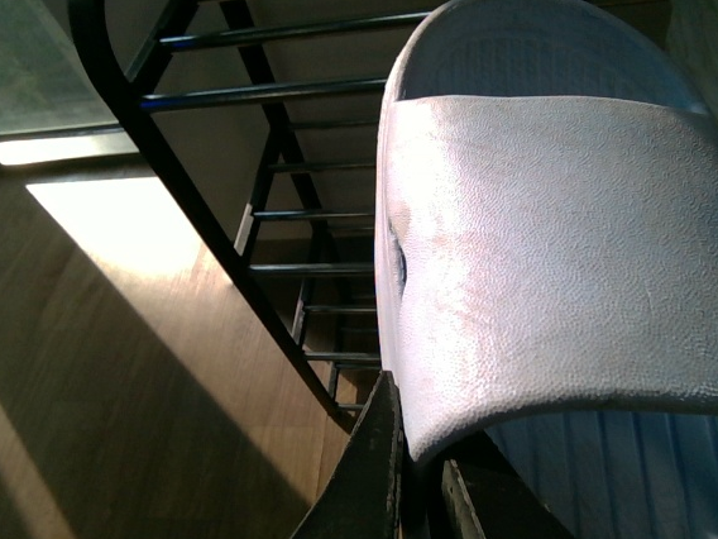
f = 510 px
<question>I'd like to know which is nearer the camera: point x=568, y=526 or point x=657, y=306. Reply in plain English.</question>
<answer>In the comparison between point x=568, y=526 and point x=657, y=306, the closer to the camera is point x=657, y=306.</answer>
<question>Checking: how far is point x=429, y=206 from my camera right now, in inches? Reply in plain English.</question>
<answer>The camera's distance to point x=429, y=206 comes out to 3.6 inches.</answer>
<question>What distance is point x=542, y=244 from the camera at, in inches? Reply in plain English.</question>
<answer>The z-distance from the camera to point x=542, y=244 is 3.2 inches.</answer>
